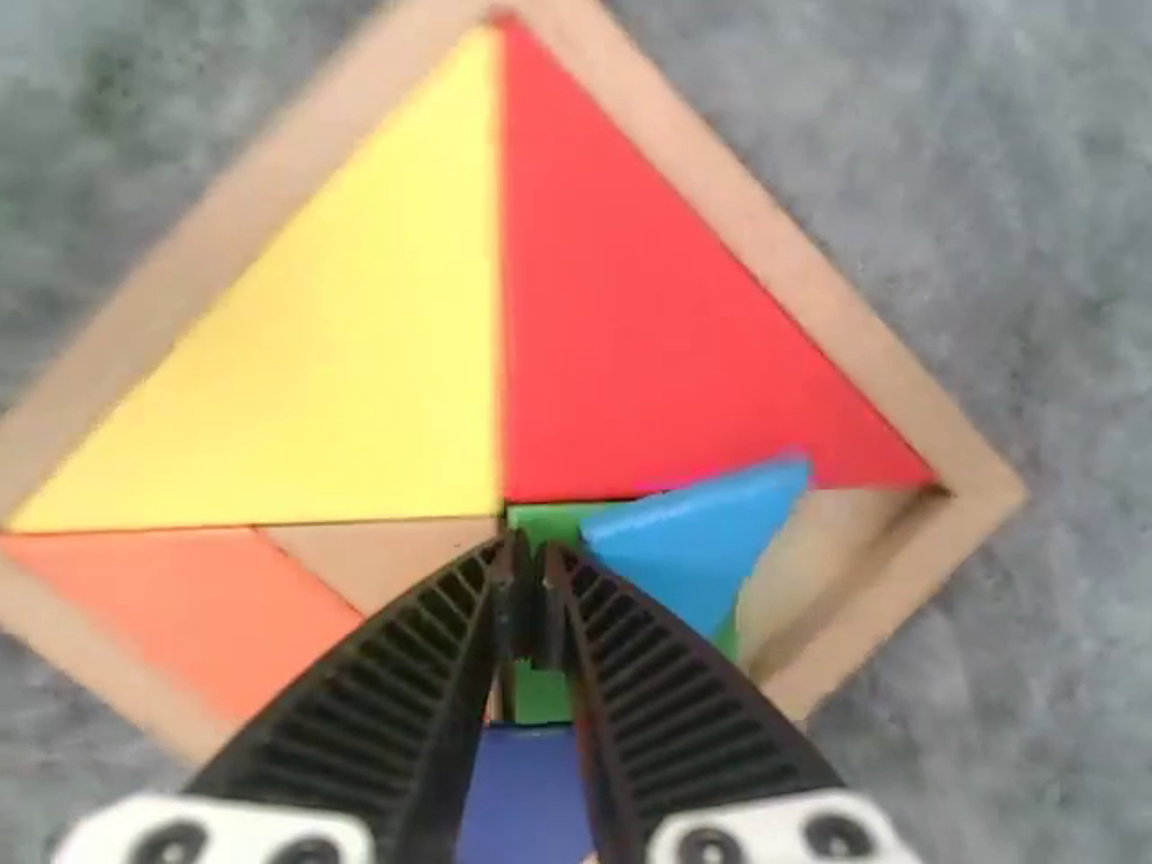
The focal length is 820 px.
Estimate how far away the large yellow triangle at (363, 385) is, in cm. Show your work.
True span ≈ 5.0 cm
Endpoints: (245, 274), (494, 509)
Span in pixels = √((494 − 245)² + (509 − 274)²) = 342 px
Distance = focal length × true span / span in pixels = 820 × 5.0 / 342 = 12.0 cm
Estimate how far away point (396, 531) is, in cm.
12.7
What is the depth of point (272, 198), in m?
0.116
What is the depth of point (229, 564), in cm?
12.5
